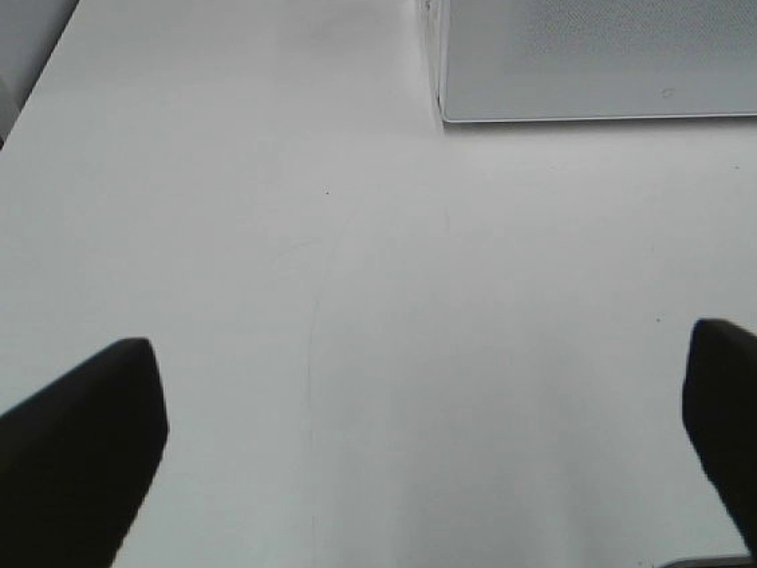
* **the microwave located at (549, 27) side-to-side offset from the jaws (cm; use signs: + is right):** +9.5
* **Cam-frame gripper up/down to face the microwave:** up
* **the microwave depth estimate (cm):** 47.9
